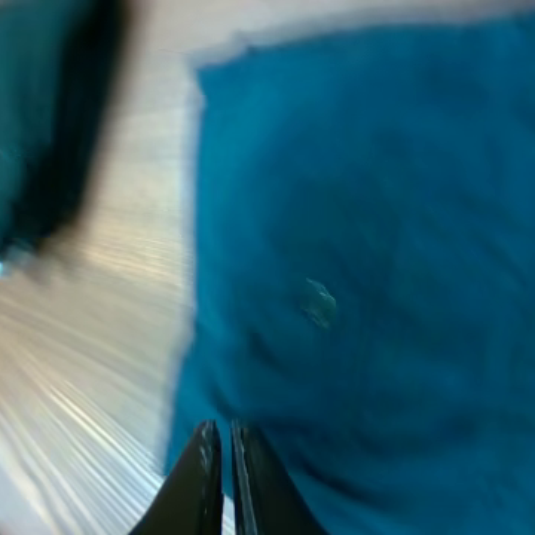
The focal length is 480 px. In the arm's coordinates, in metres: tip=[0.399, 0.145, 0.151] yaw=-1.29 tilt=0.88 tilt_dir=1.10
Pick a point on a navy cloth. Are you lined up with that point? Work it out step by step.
Navy cloth: at (456, 222)
Where the gripper would land if it went straight down: (456, 386)
Error right in the image ≈ 0.005 m
Error up in the image ≈ 0.065 m
Image right, in the arm's axes = (cos(yaw), sin(yaw)) = (cos(-1.29), sin(-1.29)) = (0.277, -0.961)
Image up, in the arm's axes = (-sin(yaw), cos(yaw)) = (0.961, 0.277)
Move = error right · image right + error up · image up = 0.005 · (0.277, -0.961) + 0.065 · (0.961, 0.277) = (0.064, 0.013) m
New position = tip + move = (0.399, 0.145) + (0.064, 0.013) = (0.463, 0.158) m
Length of the move = √(0.064² + 0.013²) = 0.065 m
Lined up (within 0.02 m)? 0.065 ≥ 0.02, so no
